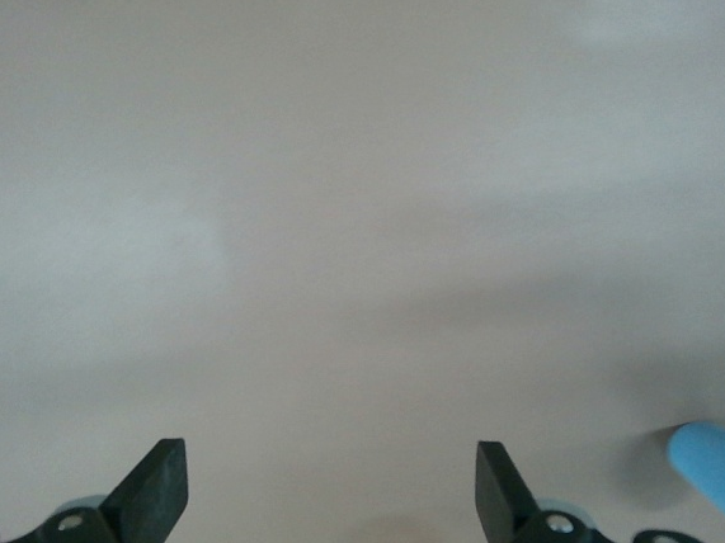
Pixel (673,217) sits 467 millimetres from the camera.
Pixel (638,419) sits 482 millimetres from the camera.
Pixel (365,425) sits 464 millimetres from the camera.
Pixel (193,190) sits 435 millimetres from the camera.
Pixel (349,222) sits 447 millimetres from the camera.
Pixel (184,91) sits 428 millimetres from the camera.
